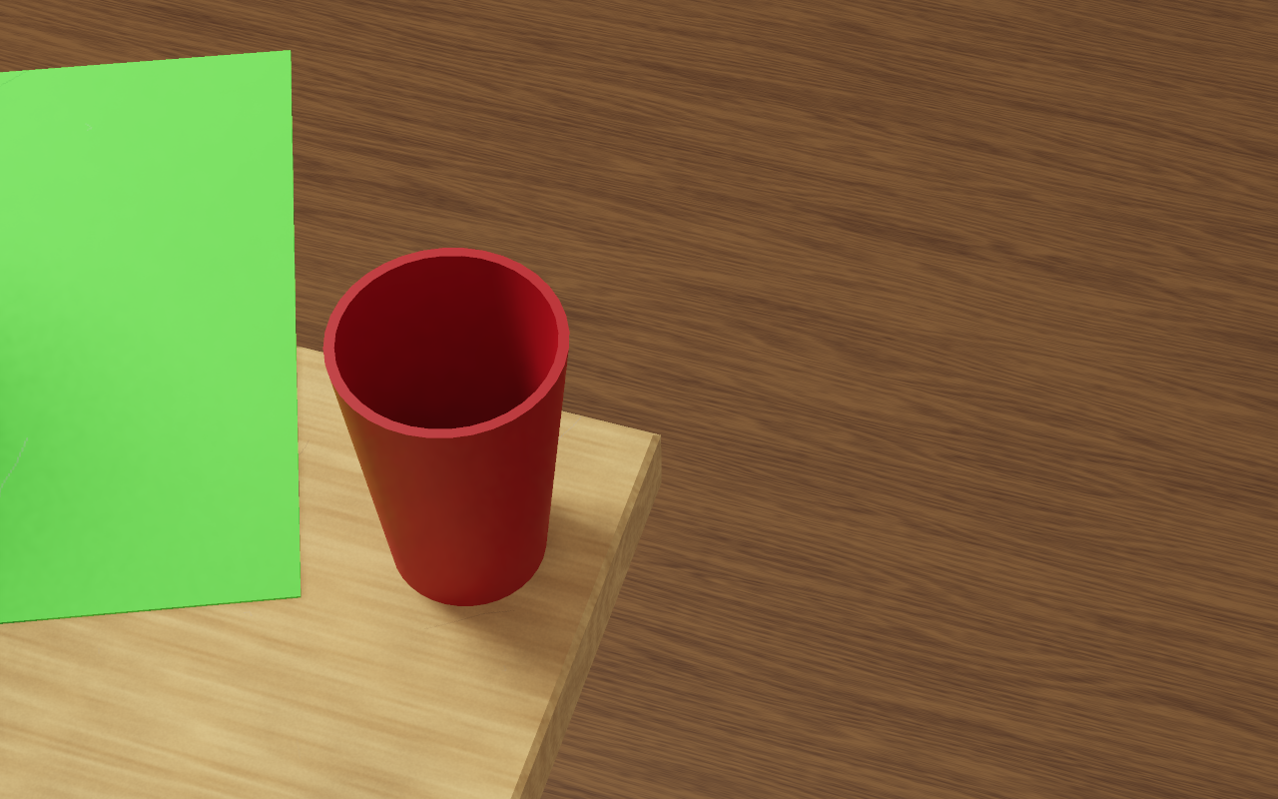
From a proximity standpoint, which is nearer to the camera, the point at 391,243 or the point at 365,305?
the point at 365,305

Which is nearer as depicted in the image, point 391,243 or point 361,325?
point 361,325

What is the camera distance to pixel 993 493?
1.545 metres

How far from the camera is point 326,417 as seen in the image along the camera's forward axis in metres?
0.783

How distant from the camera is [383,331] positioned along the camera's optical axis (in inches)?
27.82

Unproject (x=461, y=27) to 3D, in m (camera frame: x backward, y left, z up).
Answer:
(-1.805, 0.128, 0.269)

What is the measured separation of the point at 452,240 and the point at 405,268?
38.83 inches

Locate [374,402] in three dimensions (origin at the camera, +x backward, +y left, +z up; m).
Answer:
(-0.717, 0.076, -0.001)

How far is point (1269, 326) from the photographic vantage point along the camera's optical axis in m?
1.625

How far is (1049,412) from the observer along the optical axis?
5.194 feet

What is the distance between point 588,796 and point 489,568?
0.718 meters

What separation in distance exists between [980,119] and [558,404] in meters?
1.107

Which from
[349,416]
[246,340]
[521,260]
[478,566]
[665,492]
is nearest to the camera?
[349,416]

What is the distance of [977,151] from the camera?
1724 mm

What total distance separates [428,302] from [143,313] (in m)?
0.143

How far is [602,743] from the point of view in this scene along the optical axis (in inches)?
56.66

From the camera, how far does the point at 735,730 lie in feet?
4.736

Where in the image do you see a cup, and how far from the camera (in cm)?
(448, 374), 73.0 cm
